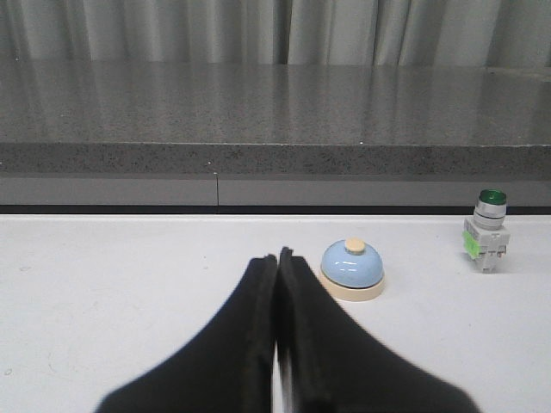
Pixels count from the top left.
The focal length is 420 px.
Q1. I want the depth gap: how far behind the spot at pixel <146, 312> is the spot at pixel <305, 156>?
A) 63 mm B) 242 mm C) 472 mm D) 124 mm
A1. D

Q2. I want the depth gap: how far behind the spot at pixel <228, 194> is the spot at pixel <275, 27>?
A) 87 mm B) 421 mm C) 191 mm
A2. B

Q3. I want the depth gap: how far behind the spot at pixel <131, 359> is the spot at pixel <80, 16>?
A) 1365 mm B) 649 mm
A3. B

Q4. From this vantage point, how far off is the spot at pixel <408, 250>?
A) 462 mm B) 236 mm
A4. A

Q5. Between the spot at pixel <146, 312> and the spot at pixel <305, 156>, how far is it?
A) 152 mm B) 240 mm
A5. B

Q6. If you measured straight from the spot at pixel <408, 250> to the spot at pixel <131, 359> with a ruler, what would you get?
A) 639 mm B) 295 mm
A6. B

